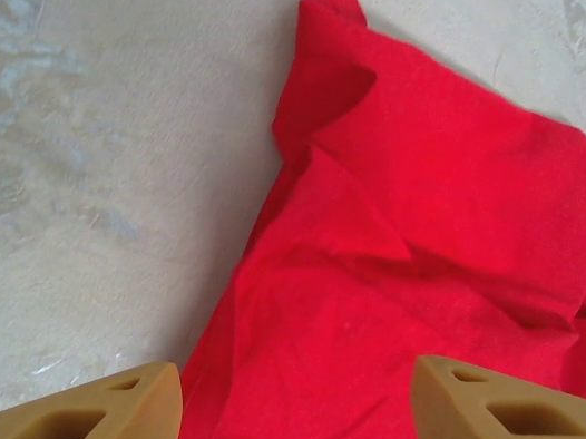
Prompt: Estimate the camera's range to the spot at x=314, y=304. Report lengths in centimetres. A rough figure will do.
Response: 17 centimetres

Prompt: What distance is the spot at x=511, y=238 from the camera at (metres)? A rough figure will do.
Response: 0.24 metres

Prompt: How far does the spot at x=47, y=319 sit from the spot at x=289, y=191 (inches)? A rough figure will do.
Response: 4 inches

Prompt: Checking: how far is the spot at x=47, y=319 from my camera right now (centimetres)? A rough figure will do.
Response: 14 centimetres

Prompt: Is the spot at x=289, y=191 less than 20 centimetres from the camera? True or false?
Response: true

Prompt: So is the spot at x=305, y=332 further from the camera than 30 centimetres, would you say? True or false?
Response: false

